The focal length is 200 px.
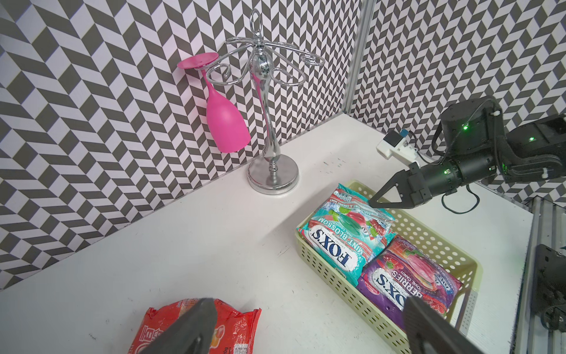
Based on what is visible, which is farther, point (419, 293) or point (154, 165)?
point (154, 165)

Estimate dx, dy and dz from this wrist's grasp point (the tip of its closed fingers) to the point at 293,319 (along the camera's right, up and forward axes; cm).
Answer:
(-1.1, -16.7, 25.8)

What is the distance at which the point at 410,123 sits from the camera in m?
0.738

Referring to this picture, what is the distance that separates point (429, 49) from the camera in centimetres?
60.5

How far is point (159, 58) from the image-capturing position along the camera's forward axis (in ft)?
1.178

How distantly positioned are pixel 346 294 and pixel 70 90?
1.777ft

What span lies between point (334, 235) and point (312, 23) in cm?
54.0

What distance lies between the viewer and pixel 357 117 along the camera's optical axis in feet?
2.830

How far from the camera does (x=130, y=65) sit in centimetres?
33.7

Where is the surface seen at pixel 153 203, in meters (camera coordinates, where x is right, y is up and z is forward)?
(-0.353, -0.035, 0.479)

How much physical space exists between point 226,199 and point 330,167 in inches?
12.55

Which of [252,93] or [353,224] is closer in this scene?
[353,224]

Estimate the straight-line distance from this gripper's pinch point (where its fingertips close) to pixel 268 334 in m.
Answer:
0.307

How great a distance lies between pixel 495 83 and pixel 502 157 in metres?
0.416

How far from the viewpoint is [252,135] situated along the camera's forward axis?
595mm

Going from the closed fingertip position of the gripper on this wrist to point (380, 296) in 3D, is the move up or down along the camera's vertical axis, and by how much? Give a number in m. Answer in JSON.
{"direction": "down", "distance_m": 0.114}

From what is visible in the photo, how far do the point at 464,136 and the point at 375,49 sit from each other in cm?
55.3

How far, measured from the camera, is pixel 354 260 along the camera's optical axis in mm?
350

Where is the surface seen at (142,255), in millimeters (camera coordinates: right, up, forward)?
(-327, -131, 413)

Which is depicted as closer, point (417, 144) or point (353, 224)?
point (353, 224)

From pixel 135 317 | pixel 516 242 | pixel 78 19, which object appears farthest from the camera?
pixel 516 242

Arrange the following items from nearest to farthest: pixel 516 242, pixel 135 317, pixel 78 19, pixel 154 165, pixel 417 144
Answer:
pixel 78 19
pixel 135 317
pixel 154 165
pixel 516 242
pixel 417 144

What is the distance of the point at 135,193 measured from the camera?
44.1cm

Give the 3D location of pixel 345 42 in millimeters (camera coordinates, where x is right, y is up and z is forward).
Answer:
(159, 465, 673)

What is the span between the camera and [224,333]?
29.6 centimetres

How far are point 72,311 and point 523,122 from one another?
1.093m

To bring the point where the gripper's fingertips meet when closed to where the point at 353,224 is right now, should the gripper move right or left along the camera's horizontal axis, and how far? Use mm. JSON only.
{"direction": "right", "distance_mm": 108}
